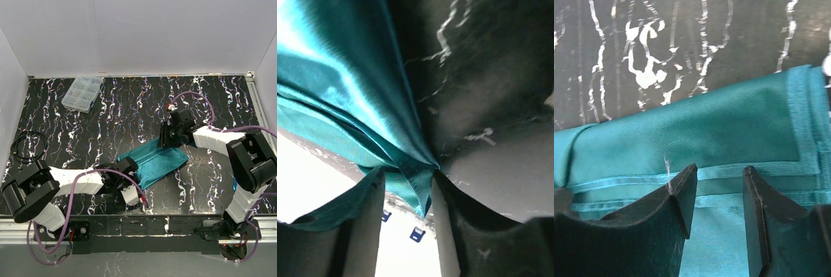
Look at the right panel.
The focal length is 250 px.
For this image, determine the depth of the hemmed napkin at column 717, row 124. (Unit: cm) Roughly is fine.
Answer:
Looks like 15 centimeters.
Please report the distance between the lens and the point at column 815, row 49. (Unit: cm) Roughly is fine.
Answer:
12 centimeters from the camera.
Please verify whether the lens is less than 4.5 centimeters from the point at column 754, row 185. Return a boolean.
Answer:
False
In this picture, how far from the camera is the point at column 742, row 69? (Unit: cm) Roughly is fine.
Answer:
Roughly 14 centimeters.
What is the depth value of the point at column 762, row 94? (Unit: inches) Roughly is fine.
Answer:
Around 5 inches.
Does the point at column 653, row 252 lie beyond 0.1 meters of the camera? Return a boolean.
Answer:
False
